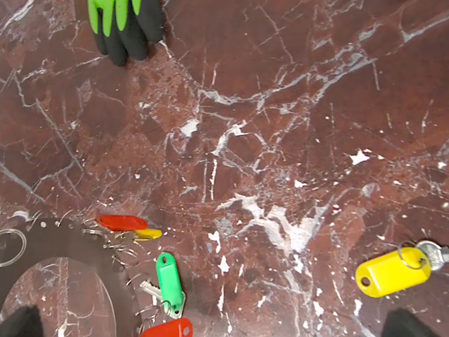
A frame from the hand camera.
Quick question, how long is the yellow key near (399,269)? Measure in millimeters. About 49 mm
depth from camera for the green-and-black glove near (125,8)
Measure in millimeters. About 385 mm
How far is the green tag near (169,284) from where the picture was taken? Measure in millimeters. About 317 mm
